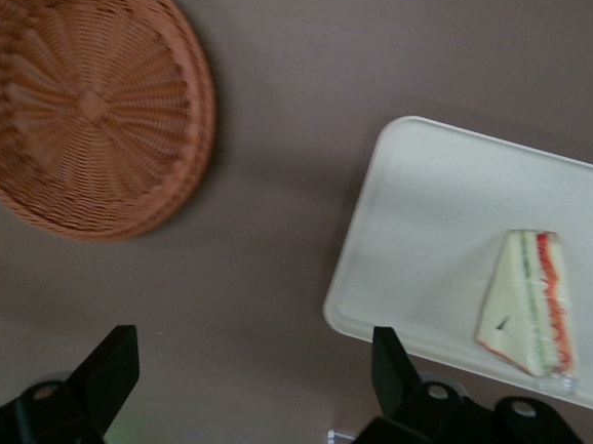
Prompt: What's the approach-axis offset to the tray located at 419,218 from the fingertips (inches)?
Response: approx. 10.6 inches

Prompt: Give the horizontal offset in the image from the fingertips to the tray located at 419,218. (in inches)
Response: right by 6.1 inches

